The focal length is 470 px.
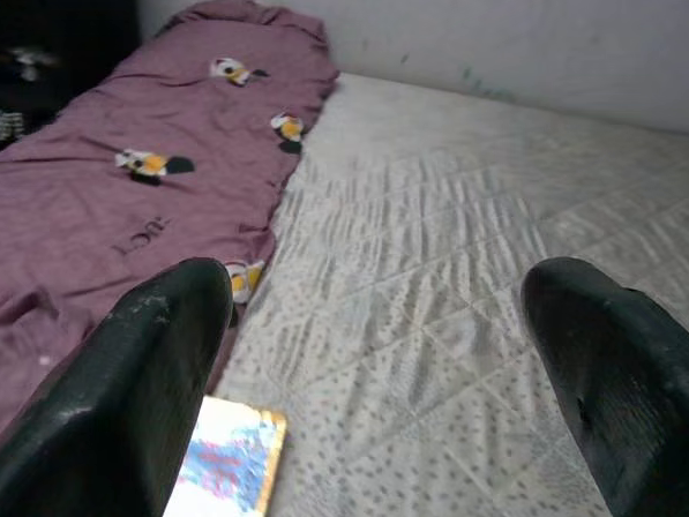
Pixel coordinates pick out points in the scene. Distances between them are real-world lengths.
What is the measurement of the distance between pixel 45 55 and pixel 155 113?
409 millimetres

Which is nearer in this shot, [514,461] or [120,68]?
[514,461]

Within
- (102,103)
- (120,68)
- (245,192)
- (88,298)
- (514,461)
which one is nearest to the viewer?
(514,461)

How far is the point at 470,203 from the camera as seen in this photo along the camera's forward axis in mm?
857

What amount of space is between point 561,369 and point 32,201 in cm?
78.7

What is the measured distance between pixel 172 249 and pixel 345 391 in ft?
0.99

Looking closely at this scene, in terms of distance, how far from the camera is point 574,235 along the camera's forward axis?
0.82m

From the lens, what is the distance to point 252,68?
1149 mm

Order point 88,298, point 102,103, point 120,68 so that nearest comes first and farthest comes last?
point 88,298
point 102,103
point 120,68

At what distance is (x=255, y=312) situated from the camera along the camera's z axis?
58.7 cm

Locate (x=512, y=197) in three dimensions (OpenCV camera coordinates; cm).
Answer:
(32.3, -11.6, 90.1)

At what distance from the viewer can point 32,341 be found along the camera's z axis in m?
0.45

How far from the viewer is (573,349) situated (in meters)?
0.08

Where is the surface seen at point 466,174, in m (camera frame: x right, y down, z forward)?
(0.247, -0.169, 0.948)

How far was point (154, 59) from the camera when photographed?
1082 mm

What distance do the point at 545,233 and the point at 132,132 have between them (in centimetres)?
76.7

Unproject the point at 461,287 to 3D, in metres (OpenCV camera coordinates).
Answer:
(0.165, 0.042, 0.668)

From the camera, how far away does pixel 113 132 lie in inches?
33.82

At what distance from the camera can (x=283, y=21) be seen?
125.9cm

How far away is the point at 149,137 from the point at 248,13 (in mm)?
593

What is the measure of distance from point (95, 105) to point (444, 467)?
0.91 meters

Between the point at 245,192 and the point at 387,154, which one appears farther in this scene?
the point at 387,154
